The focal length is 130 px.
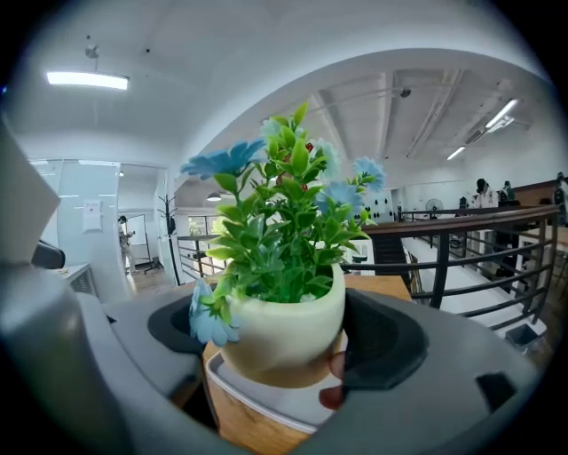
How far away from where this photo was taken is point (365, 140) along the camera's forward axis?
4.130m

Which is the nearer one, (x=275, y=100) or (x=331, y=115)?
(x=275, y=100)

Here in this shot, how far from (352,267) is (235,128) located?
1.777 m

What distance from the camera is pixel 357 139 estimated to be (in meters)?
4.155

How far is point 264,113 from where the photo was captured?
114.3 centimetres

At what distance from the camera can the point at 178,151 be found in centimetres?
222.8

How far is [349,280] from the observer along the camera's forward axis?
22.17 inches

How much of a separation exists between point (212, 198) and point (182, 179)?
92.61 inches

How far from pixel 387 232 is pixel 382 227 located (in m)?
0.039

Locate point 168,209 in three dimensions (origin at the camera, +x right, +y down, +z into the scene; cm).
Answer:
(-209.1, -25.9, 200.2)

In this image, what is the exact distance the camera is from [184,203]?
4855 millimetres

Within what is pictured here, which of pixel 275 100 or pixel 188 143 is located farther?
pixel 188 143

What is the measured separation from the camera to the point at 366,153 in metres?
4.996

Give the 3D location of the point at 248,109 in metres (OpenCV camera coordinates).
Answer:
(-0.331, -1.118, 1.062)

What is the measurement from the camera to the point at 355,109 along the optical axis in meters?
2.710

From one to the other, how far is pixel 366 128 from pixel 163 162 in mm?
5704

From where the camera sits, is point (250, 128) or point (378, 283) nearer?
point (378, 283)

